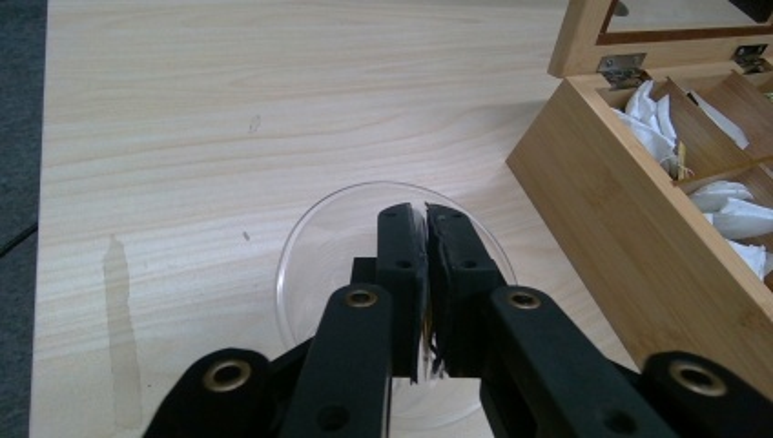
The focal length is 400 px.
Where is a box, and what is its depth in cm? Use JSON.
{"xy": [682, 298], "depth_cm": 18.9}
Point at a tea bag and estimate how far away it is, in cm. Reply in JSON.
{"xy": [711, 196], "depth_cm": 20.7}
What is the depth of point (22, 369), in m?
0.70
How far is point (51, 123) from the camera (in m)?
0.22
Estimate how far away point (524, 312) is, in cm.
7.0
